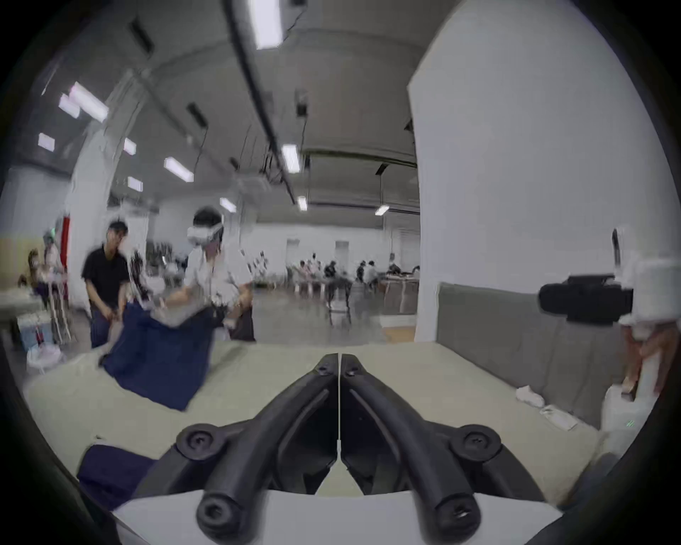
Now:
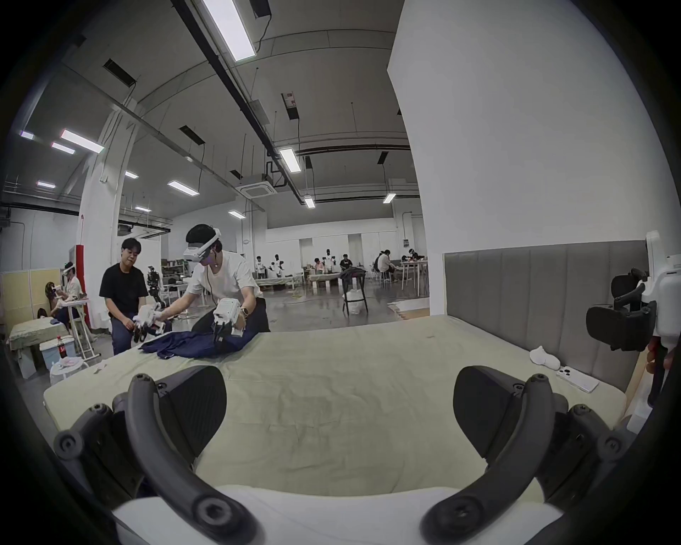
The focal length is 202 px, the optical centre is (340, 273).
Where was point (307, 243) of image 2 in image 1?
[294, 244]
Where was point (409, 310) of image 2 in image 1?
[391, 327]
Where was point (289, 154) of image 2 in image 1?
[290, 151]
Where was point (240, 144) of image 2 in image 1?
[243, 134]
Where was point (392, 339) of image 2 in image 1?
[383, 365]
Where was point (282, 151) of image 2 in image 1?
[284, 147]
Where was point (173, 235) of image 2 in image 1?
[162, 216]
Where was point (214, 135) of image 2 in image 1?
[219, 119]
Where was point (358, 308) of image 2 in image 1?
[340, 320]
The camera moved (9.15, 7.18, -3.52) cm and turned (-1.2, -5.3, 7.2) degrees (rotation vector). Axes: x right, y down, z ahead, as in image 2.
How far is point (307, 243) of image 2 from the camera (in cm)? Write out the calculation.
In image 1: (294, 244)
Lens distortion: small
Without the rotation = (294, 244) rotated by (1.2, 5.3, -7.2) degrees = (310, 245)
Parallax in x = 310 − 307 = 3 px, too small to triangulate
Depth by eye ≈ 780.7 cm
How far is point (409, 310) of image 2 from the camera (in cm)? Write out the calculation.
In image 1: (391, 327)
Lens distortion: small
Without the rotation = (391, 327) rotated by (1.2, 5.3, -7.2) degrees = (417, 316)
Parallax in x = 417 − 409 = 8 px, too small to triangulate
Depth by eye ≈ 304.1 cm
